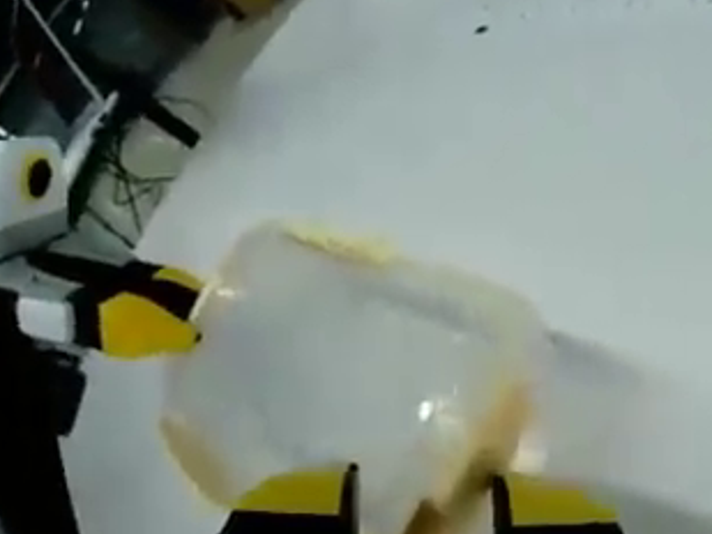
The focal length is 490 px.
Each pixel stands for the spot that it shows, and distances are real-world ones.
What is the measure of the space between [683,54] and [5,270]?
1.232 feet

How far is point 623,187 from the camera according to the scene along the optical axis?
19.0 centimetres

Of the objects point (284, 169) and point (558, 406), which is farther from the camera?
point (284, 169)

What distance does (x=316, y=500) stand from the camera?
0.10 meters

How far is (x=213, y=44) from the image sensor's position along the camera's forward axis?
476.7 cm

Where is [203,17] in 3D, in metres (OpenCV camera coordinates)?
(-1.794, -2.785, 4.826)

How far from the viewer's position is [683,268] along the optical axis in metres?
0.16

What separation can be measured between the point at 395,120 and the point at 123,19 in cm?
564.6

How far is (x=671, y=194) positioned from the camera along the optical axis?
172 mm

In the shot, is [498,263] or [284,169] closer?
[498,263]

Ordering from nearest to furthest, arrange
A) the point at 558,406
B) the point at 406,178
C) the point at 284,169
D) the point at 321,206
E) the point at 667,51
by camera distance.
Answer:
the point at 558,406 < the point at 667,51 < the point at 406,178 < the point at 321,206 < the point at 284,169

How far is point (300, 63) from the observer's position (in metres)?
0.56

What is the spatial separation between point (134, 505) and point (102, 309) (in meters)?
0.25

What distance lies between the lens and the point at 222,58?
14.128ft

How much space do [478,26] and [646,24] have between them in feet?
0.47

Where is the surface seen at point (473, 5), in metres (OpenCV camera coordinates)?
(0.092, -0.218, 0.356)

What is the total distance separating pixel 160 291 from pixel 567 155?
8.95 inches

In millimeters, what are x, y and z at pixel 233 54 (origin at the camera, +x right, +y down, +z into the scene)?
(-1191, -1977, 4187)

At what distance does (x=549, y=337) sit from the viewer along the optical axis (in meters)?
0.18

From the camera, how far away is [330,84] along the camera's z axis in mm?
458

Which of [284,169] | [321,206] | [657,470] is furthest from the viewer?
[284,169]

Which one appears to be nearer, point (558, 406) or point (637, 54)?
point (558, 406)

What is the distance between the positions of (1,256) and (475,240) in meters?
0.26
